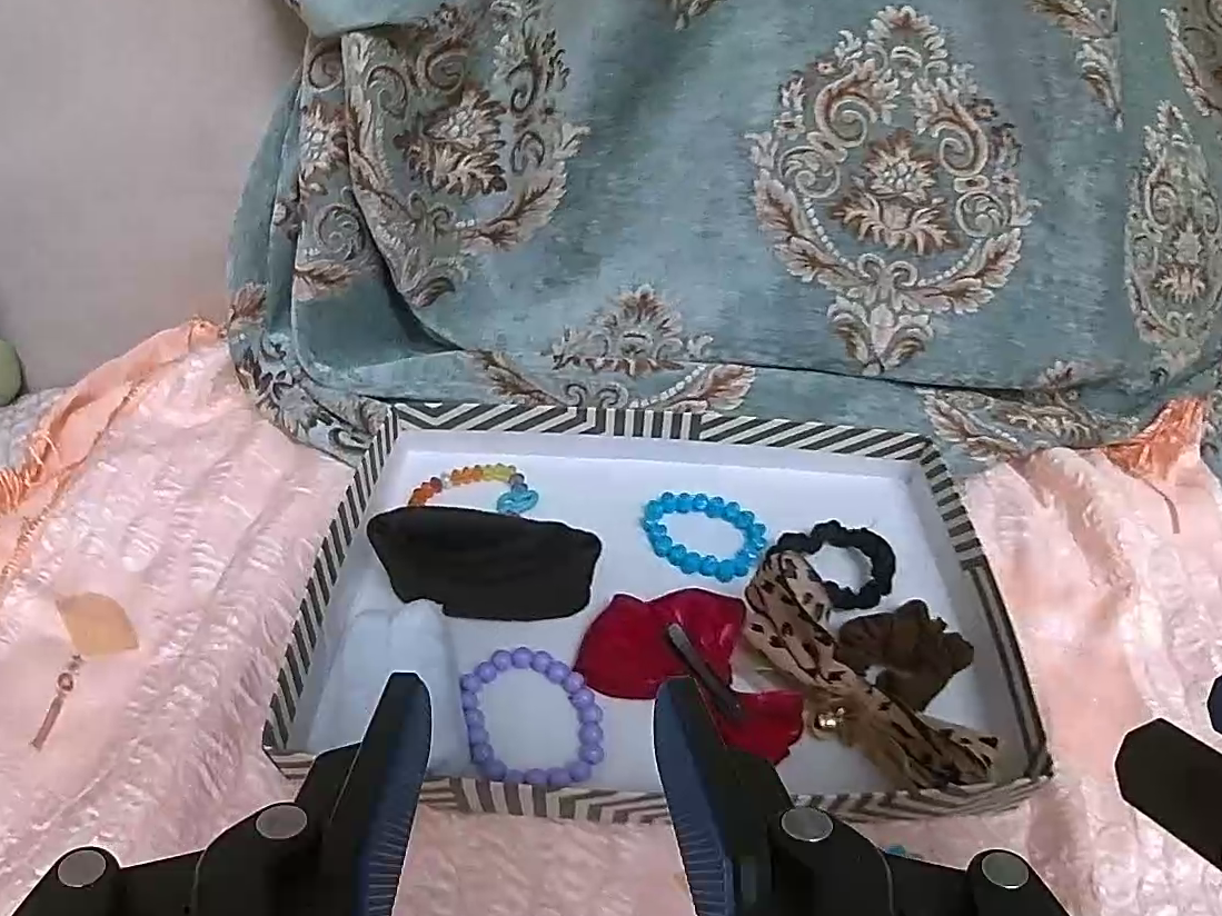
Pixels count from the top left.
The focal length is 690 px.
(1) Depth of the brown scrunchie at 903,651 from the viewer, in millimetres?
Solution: ~281 millimetres
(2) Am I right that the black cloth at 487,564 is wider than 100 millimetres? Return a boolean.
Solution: False
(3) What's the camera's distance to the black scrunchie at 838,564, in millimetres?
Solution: ~345 millimetres
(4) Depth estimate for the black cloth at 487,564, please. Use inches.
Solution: ~12.2 inches
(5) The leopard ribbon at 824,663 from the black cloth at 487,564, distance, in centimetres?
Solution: ~15.7 centimetres
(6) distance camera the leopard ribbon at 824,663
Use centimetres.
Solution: ~27.8 centimetres
